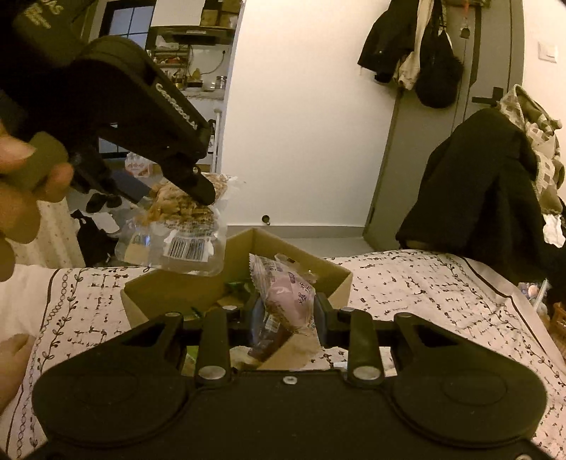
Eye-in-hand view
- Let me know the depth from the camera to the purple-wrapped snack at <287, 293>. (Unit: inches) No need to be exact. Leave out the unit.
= 5
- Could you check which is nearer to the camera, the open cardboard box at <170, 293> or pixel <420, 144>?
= open cardboard box at <170, 293>
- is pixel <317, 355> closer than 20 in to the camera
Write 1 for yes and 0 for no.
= 1
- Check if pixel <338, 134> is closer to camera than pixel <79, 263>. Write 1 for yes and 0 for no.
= 0
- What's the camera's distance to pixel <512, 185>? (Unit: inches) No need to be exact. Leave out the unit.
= 15
